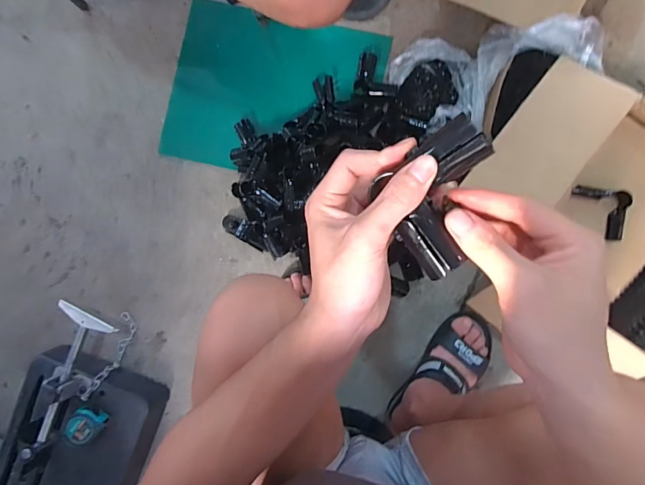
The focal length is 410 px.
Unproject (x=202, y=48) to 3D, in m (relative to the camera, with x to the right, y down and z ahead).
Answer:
(-0.238, -0.384, 0.804)

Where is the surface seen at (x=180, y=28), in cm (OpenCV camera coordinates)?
(-28.2, -42.7, 81.0)

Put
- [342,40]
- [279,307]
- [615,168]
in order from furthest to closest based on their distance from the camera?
[342,40], [615,168], [279,307]

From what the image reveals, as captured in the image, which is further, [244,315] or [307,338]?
[244,315]

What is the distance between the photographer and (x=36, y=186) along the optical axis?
828mm

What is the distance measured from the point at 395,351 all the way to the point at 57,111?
83.6 centimetres

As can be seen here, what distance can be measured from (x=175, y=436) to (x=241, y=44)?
72.6 centimetres

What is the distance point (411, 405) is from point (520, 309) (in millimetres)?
487

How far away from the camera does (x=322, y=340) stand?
284 mm

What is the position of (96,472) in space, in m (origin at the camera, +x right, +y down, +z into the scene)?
(-0.418, 0.425, 0.751)

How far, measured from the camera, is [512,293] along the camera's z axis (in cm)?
24.3

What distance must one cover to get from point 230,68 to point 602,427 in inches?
31.81

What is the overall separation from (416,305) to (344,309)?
529 mm

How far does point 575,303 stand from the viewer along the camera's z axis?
0.793 feet

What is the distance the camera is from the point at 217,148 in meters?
0.81

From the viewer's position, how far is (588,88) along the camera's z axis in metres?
0.62

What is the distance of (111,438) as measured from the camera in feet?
2.46

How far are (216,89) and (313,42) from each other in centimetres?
21.2

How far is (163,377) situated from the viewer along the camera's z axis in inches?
31.79

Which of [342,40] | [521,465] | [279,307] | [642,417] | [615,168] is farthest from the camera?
[342,40]

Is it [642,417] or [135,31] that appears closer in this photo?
[642,417]

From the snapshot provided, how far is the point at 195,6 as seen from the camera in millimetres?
799
